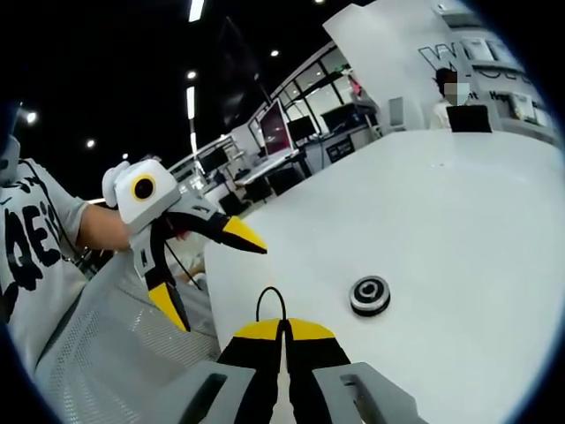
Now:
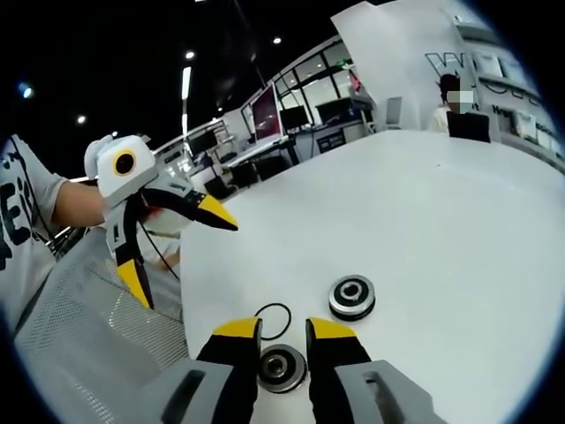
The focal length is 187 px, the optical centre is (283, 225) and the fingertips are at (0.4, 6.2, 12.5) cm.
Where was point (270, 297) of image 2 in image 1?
[295, 301]
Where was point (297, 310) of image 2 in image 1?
[320, 310]
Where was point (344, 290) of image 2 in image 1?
[363, 289]
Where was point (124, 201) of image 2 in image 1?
[149, 226]
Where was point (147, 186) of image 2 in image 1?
[170, 210]
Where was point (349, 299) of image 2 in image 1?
[367, 297]
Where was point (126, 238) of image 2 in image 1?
[155, 262]
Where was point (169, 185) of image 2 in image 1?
[192, 207]
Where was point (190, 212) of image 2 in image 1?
[216, 235]
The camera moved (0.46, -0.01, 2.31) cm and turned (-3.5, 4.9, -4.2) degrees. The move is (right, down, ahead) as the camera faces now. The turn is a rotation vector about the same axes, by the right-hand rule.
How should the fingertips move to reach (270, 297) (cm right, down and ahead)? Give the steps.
Match in image 1: (295, 301)
Lens distortion: small
Corrected for the turn = (295, 301) rotated by (3.5, -4.9, 4.2) degrees = (274, 288)
Parallax in y = 288 − 297 = -9 px, too small to triangulate
Estimated depth ≈ 20.0 cm
Right of the camera ≈ -1.5 cm
Down from the camera ≈ 8.0 cm
From the fingertips = (right, down, depth) − fingertips = (-1.5, 8.0, 20.0) − (0.4, 6.2, 12.5) = (-1.9, 1.8, 7.5) cm
Is that point where the fingertips would close? no
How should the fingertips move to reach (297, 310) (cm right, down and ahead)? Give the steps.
Match in image 1: (320, 310)
Lens distortion: too large to triangulate
Estimated depth ≈ 17.4 cm
Right of the camera ≈ 1.4 cm
Down from the camera ≈ 8.5 cm
From the fingertips = (right, down, depth) − fingertips = (1.4, 8.5, 17.4) − (0.4, 6.2, 12.5) = (1.0, 2.3, 4.9) cm
Is that point where the fingertips would close? no
